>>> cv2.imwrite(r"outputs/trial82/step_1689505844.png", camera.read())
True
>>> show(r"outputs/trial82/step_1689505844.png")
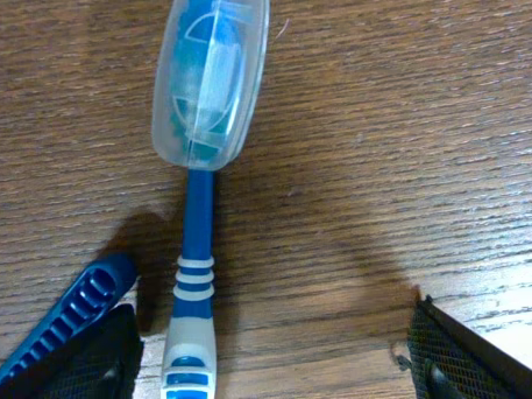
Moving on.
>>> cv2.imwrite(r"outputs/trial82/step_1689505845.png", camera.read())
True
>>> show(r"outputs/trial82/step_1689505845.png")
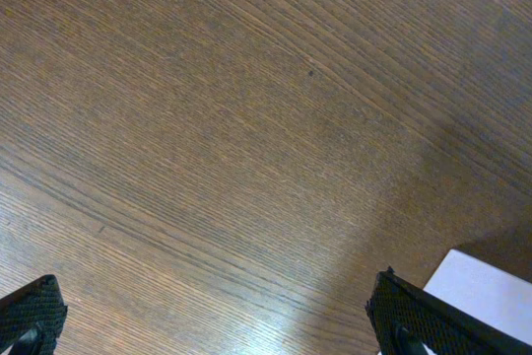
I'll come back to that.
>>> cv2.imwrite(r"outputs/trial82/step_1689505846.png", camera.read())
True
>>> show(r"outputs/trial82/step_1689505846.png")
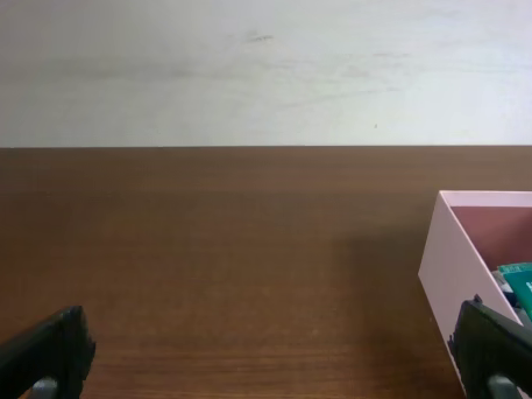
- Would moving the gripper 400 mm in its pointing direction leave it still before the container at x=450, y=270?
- Nope
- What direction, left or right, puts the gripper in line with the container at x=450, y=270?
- Right
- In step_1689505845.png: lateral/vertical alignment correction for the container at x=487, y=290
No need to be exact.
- Right: 176 mm, down: 85 mm
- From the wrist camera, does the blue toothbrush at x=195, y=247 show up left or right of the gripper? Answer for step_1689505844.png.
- Left
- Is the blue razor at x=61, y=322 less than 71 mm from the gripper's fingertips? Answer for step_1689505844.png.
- Yep
